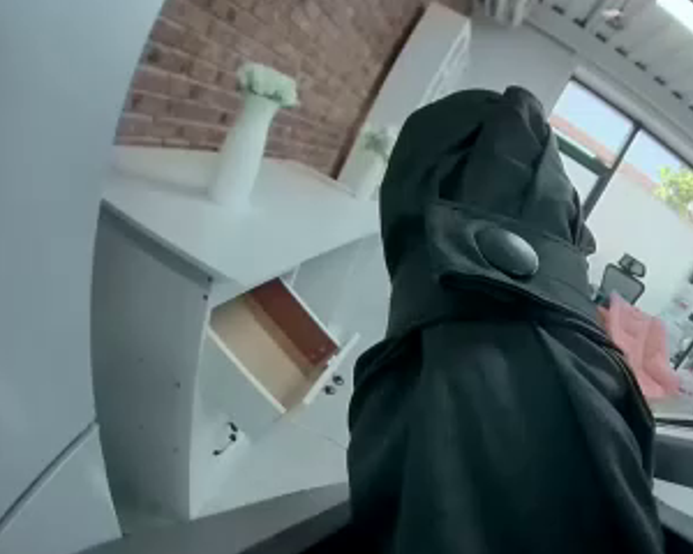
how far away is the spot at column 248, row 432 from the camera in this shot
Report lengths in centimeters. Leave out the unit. 67.8
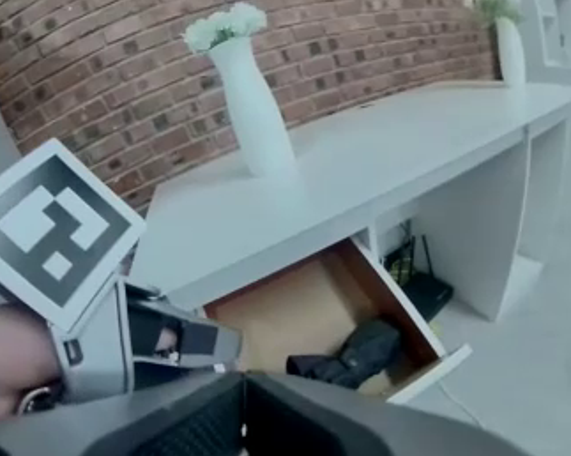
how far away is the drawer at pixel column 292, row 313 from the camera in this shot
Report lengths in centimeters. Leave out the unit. 48.4
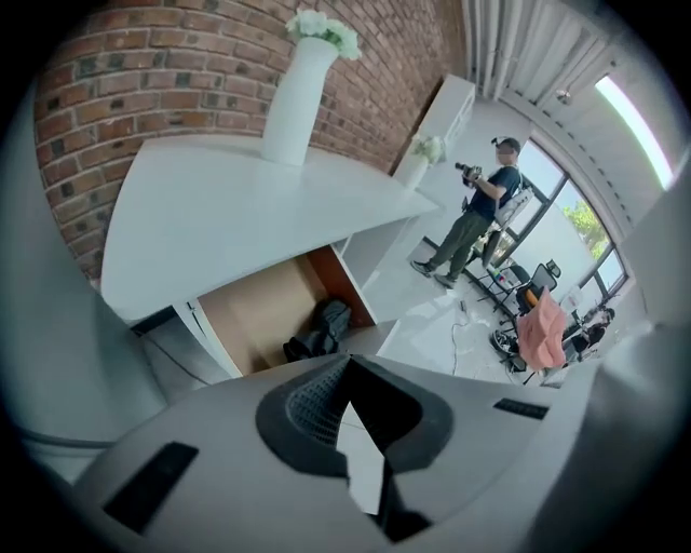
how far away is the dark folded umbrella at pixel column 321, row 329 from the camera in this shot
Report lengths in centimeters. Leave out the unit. 29.9
